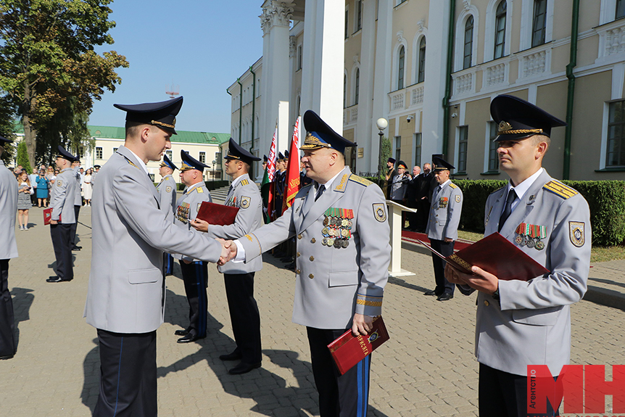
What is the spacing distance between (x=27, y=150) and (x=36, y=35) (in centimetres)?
650

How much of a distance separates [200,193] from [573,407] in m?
4.25

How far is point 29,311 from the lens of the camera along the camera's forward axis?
6.48 metres

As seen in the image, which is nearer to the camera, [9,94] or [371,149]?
[371,149]

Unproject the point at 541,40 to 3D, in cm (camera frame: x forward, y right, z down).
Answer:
(1478, 712, -523)

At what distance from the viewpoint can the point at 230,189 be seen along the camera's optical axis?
16.6ft

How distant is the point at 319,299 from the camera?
9.75ft

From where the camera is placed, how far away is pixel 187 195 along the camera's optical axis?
5640mm

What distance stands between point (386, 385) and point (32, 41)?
29429 mm

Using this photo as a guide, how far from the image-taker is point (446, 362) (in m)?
4.69

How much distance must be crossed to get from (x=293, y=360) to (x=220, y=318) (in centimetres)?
185

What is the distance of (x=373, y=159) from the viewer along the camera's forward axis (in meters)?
22.8

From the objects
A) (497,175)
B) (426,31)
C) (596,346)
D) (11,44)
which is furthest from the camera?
(11,44)

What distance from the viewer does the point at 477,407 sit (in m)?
3.78

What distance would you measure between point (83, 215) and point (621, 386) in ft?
72.5

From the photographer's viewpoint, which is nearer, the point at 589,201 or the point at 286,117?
the point at 589,201

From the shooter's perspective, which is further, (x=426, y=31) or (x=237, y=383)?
(x=426, y=31)

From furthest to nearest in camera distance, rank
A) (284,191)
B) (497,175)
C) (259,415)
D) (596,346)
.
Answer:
(497,175) → (284,191) → (596,346) → (259,415)

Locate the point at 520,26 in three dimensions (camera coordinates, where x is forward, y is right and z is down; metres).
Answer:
(15.29, 6.71, -5.85)

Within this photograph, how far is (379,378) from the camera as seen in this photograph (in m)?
4.31

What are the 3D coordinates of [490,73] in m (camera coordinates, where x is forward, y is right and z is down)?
(16.57, 6.21, -4.70)

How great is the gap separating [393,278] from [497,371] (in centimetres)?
648

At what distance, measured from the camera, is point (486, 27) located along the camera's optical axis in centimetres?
1669
